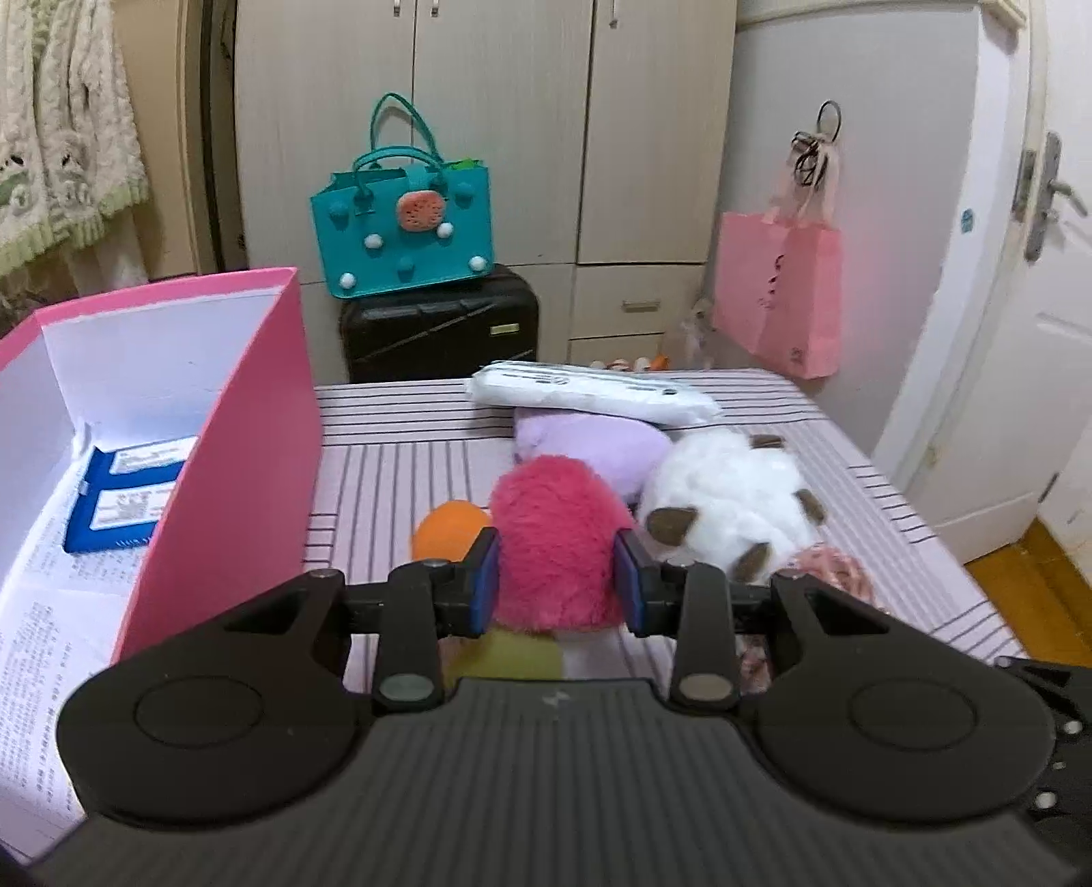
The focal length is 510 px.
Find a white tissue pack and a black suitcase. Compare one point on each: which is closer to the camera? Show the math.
White tissue pack: at (585, 391), depth ≈ 28.1 cm
Black suitcase: at (440, 322), depth ≈ 85.6 cm
Compare the depths: 28.1 < 85.6
Answer: white tissue pack
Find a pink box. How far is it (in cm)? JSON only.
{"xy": [226, 443], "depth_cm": 14.3}
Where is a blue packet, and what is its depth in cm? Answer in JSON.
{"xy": [125, 501], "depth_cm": 21.2}
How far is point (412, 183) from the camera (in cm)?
75.2
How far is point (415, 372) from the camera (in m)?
0.888
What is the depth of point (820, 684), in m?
0.055
